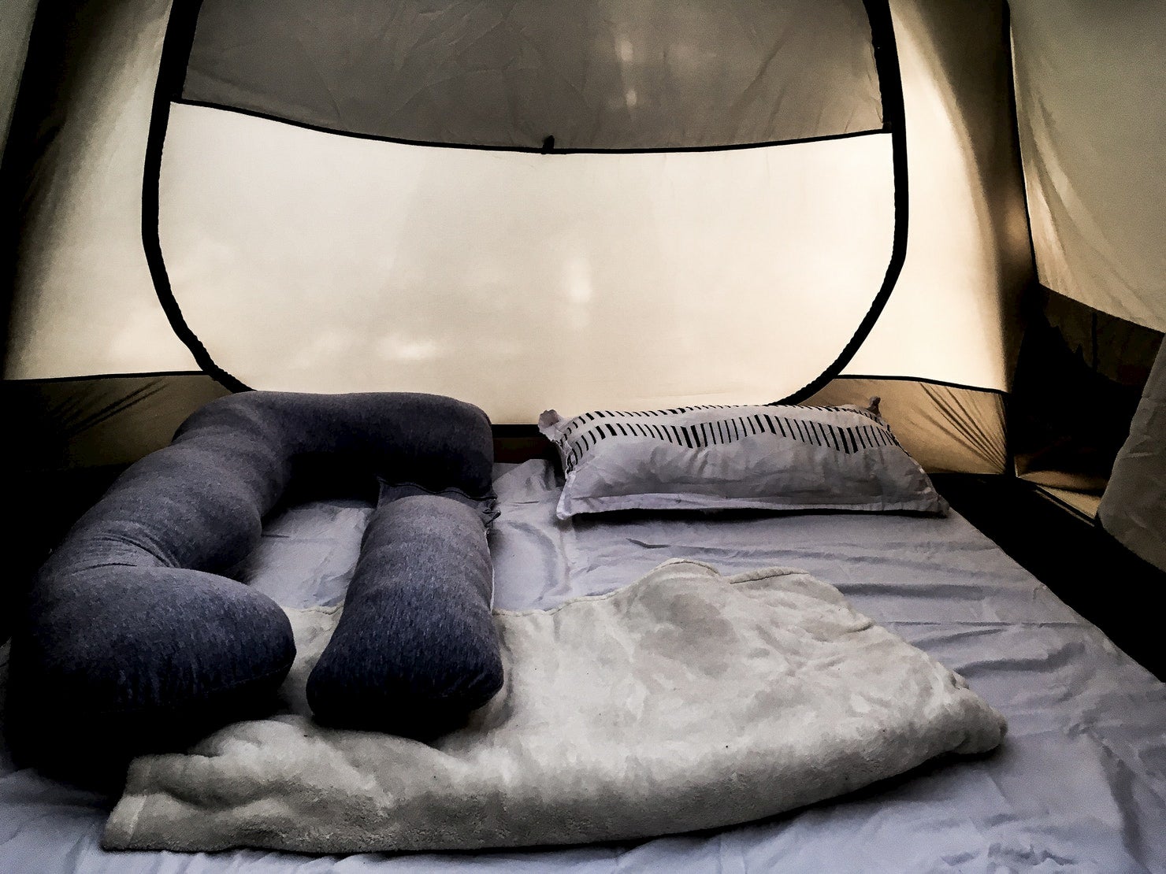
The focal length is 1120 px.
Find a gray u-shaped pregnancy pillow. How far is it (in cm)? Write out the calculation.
Position in the image: (225, 636)
Edge pixels: (9, 682), (491, 497)
Apparent span = √((491 − 9)² + (682 − 497)²) = 516 px
True span ≈ 66.2 cm
Depth = focal length × true span / apparent span = 1120 × 66.2 / 516 = 143.7 cm
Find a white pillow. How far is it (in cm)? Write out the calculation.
Position in the image: (735, 461)
Edge pixels: (560, 454), (920, 468)
Apparent span = √((920 − 560)² + (468 − 454)²) = 360 px
True span ≈ 68.2 cm
Depth = focal length × true span / apparent span = 1120 × 68.2 / 360 = 212.2 cm
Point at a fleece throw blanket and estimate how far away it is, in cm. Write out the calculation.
Position in the image: (587, 728)
Edge pixels: (111, 820), (950, 672)
Apparent span = √((950 − 111)² + (820 − 672)²) = 852 px
True span ≈ 104.7 cm
Depth = focal length × true span / apparent span = 1120 × 104.7 / 852 = 137.6 cm
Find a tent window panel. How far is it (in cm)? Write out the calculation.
Position in the image: (520, 262)
Edge pixels: (165, 250), (881, 274)
Apparent span = √((881 − 165)² + (274 − 250)²) = 716 px
True span ≈ 151.6 cm
Depth = focal length × true span / apparent span = 1120 × 151.6 / 716 = 237.1 cm
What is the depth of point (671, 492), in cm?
208.6
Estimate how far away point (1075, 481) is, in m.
2.280
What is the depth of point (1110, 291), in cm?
211.8
